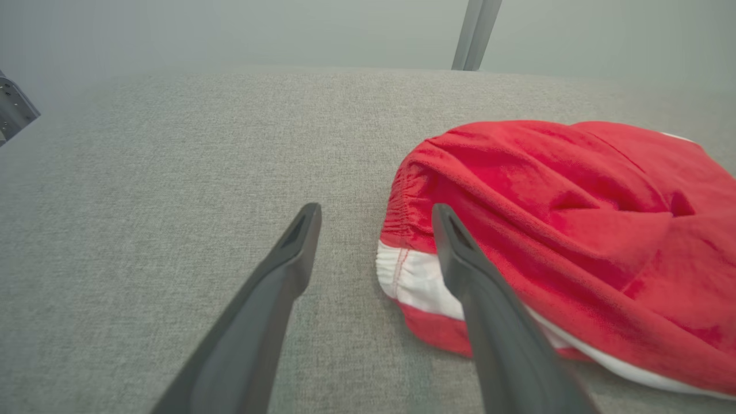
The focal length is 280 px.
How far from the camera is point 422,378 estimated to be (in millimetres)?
119

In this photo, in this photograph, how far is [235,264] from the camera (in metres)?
0.147

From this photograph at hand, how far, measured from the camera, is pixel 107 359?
0.115 m

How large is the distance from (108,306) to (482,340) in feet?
0.552

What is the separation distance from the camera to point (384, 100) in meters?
0.268

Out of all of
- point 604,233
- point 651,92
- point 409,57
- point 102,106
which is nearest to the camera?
point 604,233

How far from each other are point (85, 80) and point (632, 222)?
893 millimetres

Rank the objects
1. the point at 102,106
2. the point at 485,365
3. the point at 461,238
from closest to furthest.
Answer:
the point at 485,365, the point at 461,238, the point at 102,106

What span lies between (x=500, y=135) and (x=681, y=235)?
0.092 meters

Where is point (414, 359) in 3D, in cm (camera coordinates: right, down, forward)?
(2.0, 7.2, 12.3)

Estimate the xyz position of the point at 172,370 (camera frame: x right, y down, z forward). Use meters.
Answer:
(-0.085, 0.075, 0.115)

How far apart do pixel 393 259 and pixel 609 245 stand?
0.086 metres

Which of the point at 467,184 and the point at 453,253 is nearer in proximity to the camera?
the point at 453,253

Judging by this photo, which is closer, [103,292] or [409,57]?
[103,292]

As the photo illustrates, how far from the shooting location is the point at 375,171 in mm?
198

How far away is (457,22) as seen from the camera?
57.8 cm

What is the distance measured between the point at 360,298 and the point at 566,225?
3.84 inches

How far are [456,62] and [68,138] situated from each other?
671mm

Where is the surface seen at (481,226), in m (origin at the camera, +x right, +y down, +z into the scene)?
(0.047, 0.013, 0.119)

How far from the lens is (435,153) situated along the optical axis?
0.132 metres

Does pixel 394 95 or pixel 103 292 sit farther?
pixel 394 95

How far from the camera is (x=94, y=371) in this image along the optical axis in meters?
0.112

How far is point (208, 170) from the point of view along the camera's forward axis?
0.192 m
